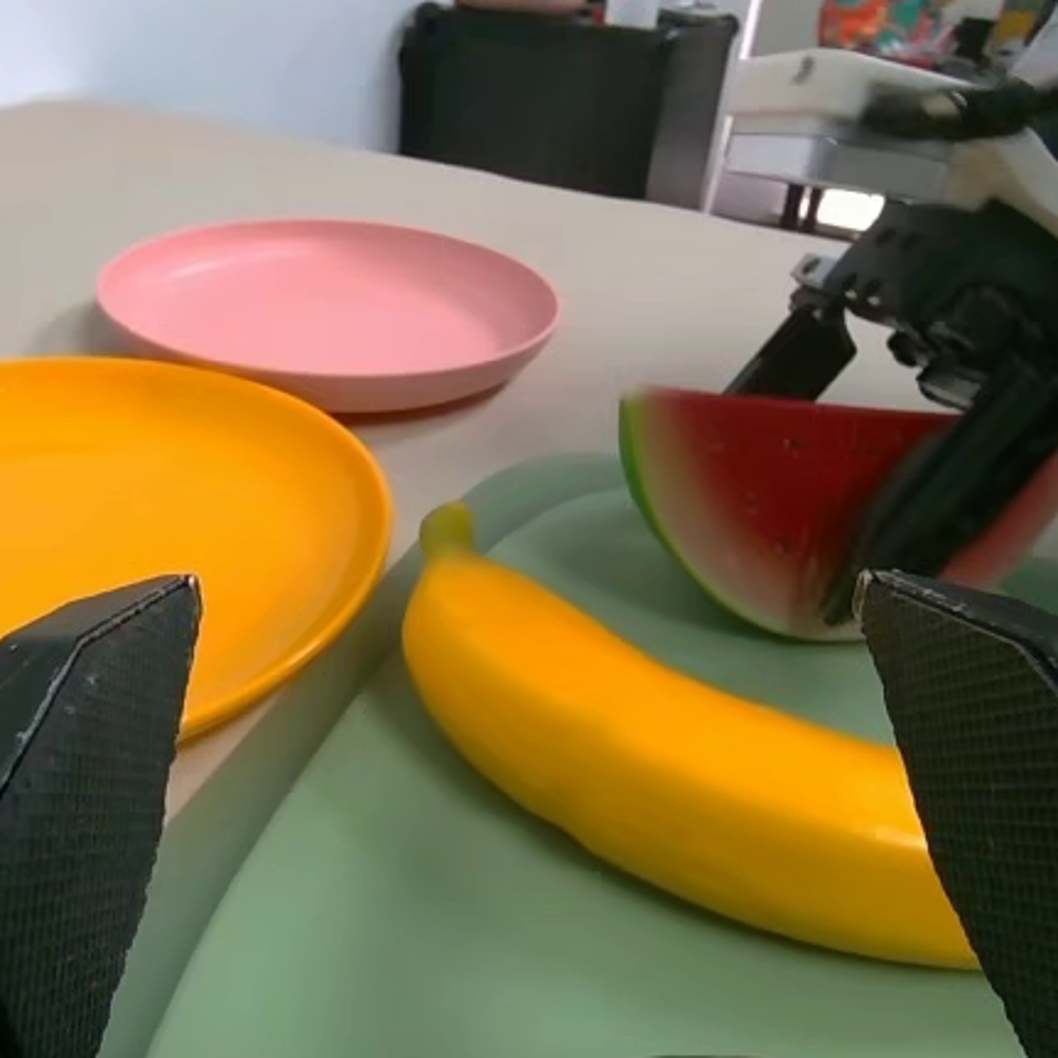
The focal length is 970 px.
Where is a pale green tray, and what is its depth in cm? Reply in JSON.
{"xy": [408, 941], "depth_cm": 17.3}
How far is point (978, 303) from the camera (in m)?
0.23
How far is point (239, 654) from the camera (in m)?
0.23
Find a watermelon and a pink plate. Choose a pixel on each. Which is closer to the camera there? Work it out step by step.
Watermelon: pixel (752, 487), depth ≈ 23.6 cm
Pink plate: pixel (349, 315), depth ≈ 44.5 cm
Depths: 23.6 < 44.5
Closer: watermelon
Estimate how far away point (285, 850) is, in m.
0.19
